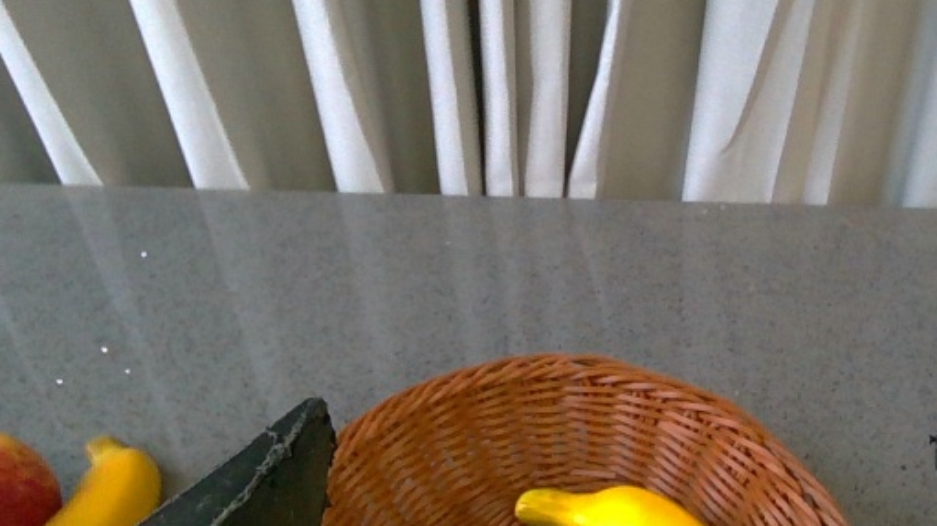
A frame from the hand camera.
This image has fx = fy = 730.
Sideways and up-down adjustment to point the claw at the red apple at pixel (21, 481)?
[A] 10.1 in to the left / 7.0 in up [B] 10.1 in to the right / 7.0 in up [C] 10.1 in to the left / 7.0 in down [D] 10.1 in to the right / 7.0 in down
=> C
Tell me how much farther the gripper must advance to line up with the wicker basket at pixel (433, 470).
[A] 6.6 in [B] 3.2 in
=> A
In the wrist camera image, what side-to-side and up-down translation aligns the tool tip with the wicker basket at pixel (433, 470)?
[A] 2.9 in to the right / 7.3 in down [B] 2.9 in to the right / 7.3 in up [C] 2.9 in to the left / 7.3 in down [D] 2.9 in to the left / 7.3 in up
=> C
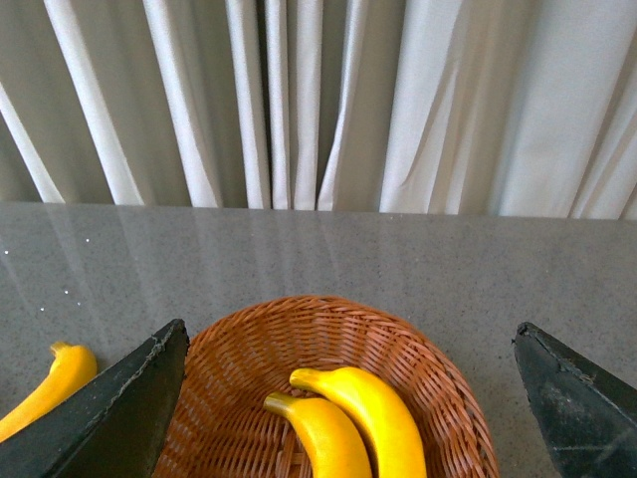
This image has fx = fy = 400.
Sideways and up-down adjustment to point the claw at the wicker basket at pixel (242, 358)?
[A] 2.9 in to the left / 7.3 in down [B] 2.9 in to the right / 7.3 in down [C] 2.9 in to the left / 7.3 in up [D] 2.9 in to the right / 7.3 in up
=> A
Tell me how much farther the gripper must advance to line up with the wicker basket at pixel (242, 358).
[A] 6.6 in [B] 3.9 in
=> A
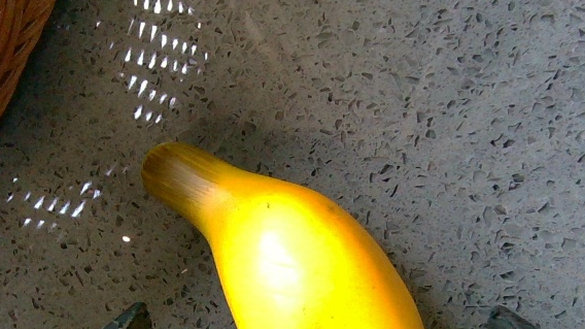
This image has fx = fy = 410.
Sideways and up-down adjustment to point the claw at the wicker basket at pixel (2, 7)?
[A] 3.2 in to the right / 2.6 in up [B] 3.2 in to the left / 2.6 in up [C] 3.2 in to the right / 2.6 in down [D] 3.2 in to the left / 2.6 in down
=> B
Tell me how much farther the gripper must advance to line up with the wicker basket at pixel (2, 7).
[A] 1.7 in [B] 0.8 in
=> A
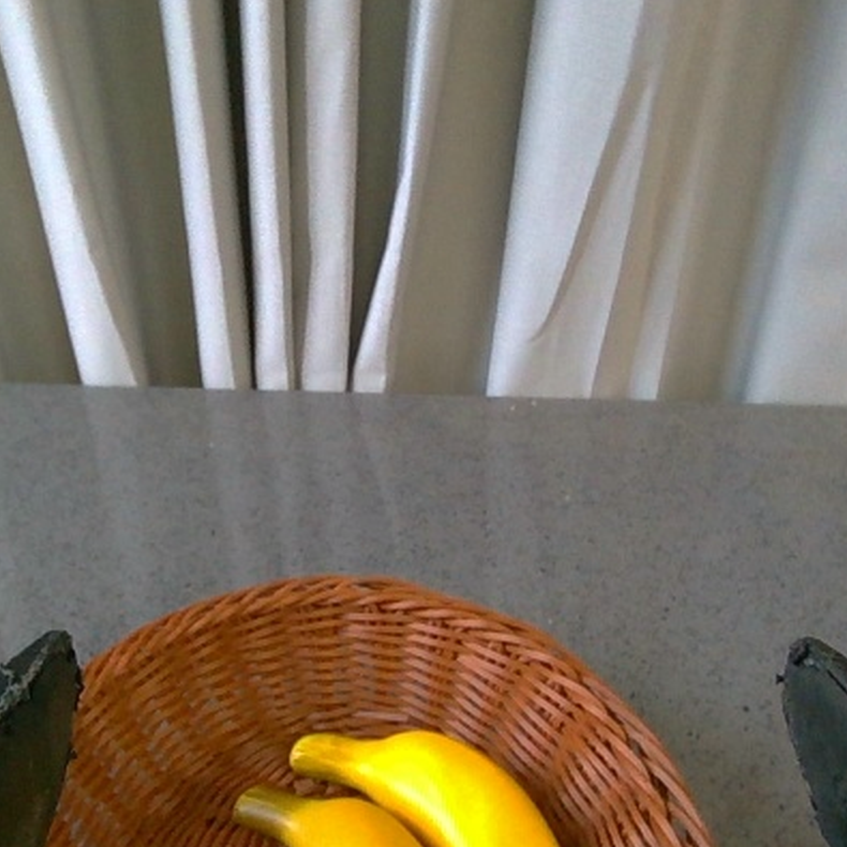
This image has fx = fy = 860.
Sideways and up-down adjustment to point the claw at the wicker basket at pixel (196, 706)?
[A] 2.9 in to the left / 7.2 in up [B] 2.9 in to the left / 7.2 in down [C] 2.9 in to the right / 7.2 in down [D] 2.9 in to the right / 7.2 in up
=> B
Tell me how much farther the gripper must advance to line up with the wicker basket at pixel (196, 706).
[A] 6.7 in [B] 3.3 in
=> A
